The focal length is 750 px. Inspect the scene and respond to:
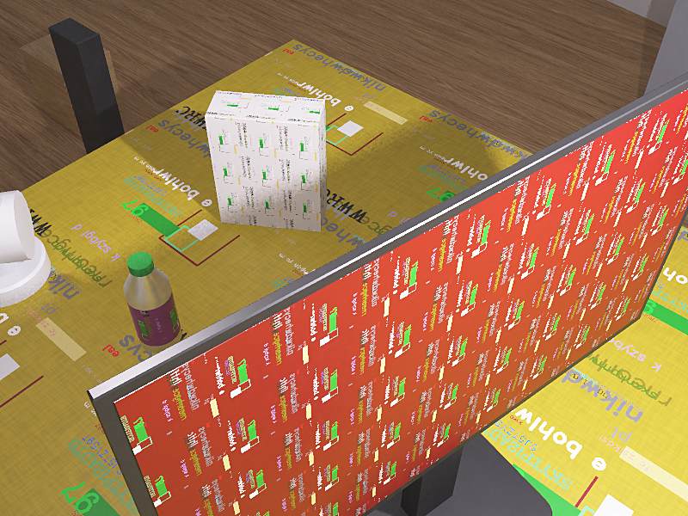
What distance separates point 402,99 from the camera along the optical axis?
140.3 centimetres

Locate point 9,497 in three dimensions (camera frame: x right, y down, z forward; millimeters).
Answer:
(-381, 272, 856)

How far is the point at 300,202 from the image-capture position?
1117 mm

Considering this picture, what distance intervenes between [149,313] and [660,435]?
645mm

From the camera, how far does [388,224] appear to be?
116.8 centimetres

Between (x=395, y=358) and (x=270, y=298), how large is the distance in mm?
154

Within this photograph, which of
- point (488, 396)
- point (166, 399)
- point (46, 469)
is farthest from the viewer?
point (46, 469)

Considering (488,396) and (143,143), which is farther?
(143,143)

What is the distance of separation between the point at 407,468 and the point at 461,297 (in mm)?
215

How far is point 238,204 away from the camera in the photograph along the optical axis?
113.7 centimetres

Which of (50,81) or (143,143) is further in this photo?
(50,81)

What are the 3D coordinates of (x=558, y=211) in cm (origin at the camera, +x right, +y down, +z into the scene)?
(15.7, -3.4, 55.2)

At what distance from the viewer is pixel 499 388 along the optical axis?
70.1 cm

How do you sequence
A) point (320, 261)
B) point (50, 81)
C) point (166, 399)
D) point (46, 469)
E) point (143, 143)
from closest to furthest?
point (166, 399)
point (46, 469)
point (320, 261)
point (143, 143)
point (50, 81)

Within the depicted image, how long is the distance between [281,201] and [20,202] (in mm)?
362

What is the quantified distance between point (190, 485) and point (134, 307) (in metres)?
0.504

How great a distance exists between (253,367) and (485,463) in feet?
1.732

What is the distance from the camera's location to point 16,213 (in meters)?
1.001

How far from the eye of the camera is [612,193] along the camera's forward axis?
59.3 centimetres

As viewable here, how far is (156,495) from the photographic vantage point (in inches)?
17.61

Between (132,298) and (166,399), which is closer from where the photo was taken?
(166,399)

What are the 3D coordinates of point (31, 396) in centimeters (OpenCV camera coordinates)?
(-39.4, 17.5, 94.9)

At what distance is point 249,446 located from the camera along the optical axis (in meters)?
0.480
